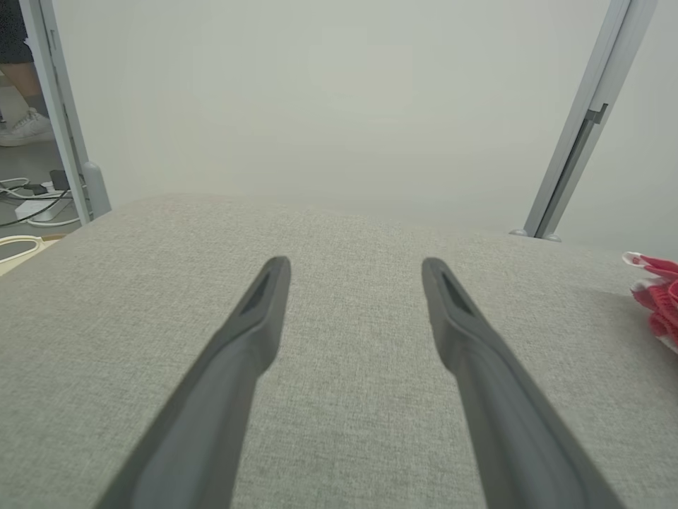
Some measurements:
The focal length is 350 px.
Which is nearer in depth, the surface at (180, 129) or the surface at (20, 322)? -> the surface at (20, 322)
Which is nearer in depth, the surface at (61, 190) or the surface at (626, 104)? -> the surface at (626, 104)
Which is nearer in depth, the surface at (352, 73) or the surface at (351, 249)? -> the surface at (351, 249)
